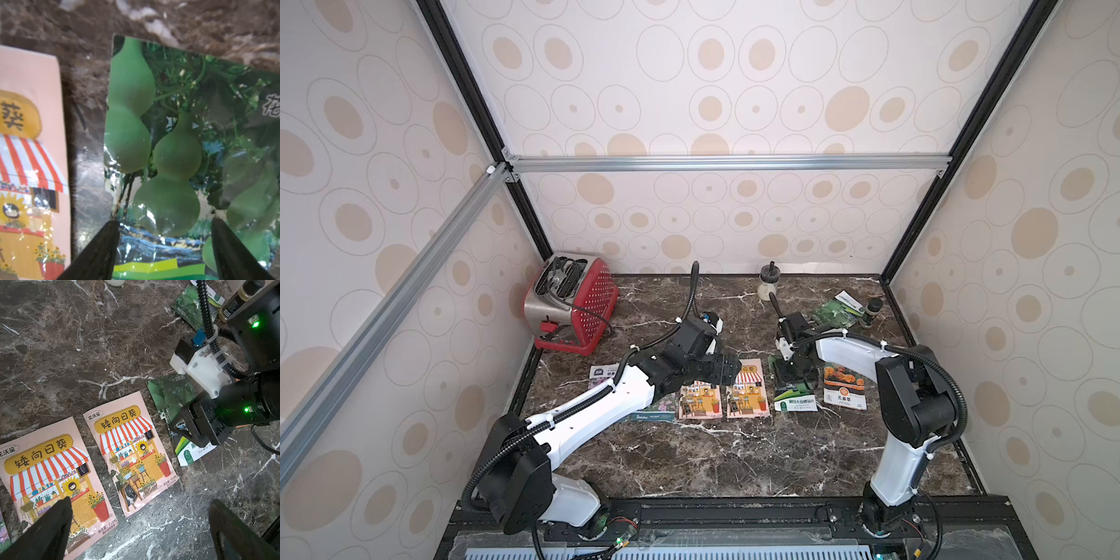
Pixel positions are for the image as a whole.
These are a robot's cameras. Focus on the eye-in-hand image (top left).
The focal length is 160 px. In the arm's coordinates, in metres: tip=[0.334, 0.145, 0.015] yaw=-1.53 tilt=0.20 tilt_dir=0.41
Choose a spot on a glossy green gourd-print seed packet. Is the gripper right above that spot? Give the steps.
Glossy green gourd-print seed packet: pixel (183, 145)
Spot straight below the gripper: (165, 225)
Gap right in the image: about 0.009 m
Gap up in the image: about 0.050 m
Image right, in the arm's axes = (cos(yaw), sin(yaw)) = (cos(-1.53), sin(-1.53)) = (0.041, -0.999)
Image up, in the arm's axes = (-sin(yaw), cos(yaw)) = (0.999, 0.041)
Move = gap right * image right + gap up * image up = 0.009 * (0.041, -0.999) + 0.050 * (0.999, 0.041) = (0.050, -0.007) m
Goal = tip + move = (0.334, 0.145) + (0.050, -0.007) = (0.384, 0.138) m
Length of the move = sqrt(0.050^2 + (-0.007)^2) = 0.050 m
Lined up (within 0.02 m)? 0.050 >= 0.02, so no
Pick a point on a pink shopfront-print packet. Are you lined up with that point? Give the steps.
Pink shopfront-print packet: pixel (1, 170)
Spot straight below the gripper: (165, 225)
Gap right in the image: about -0.098 m
Gap up in the image: about 0.032 m
Image right, in the arm's axes = (cos(yaw), sin(yaw)) = (cos(-1.53), sin(-1.53)) = (0.041, -0.999)
Image up, in the arm's axes = (-sin(yaw), cos(yaw)) = (0.999, 0.041)
Move = gap right * image right + gap up * image up = -0.098 * (0.041, -0.999) + 0.032 * (0.999, 0.041) = (0.028, 0.099) m
Goal = tip + move = (0.334, 0.145) + (0.028, 0.099) = (0.362, 0.244) m
Length of the move = sqrt(0.028^2 + 0.099^2) = 0.103 m
Lined up (within 0.02 m)? 0.103 >= 0.02, so no
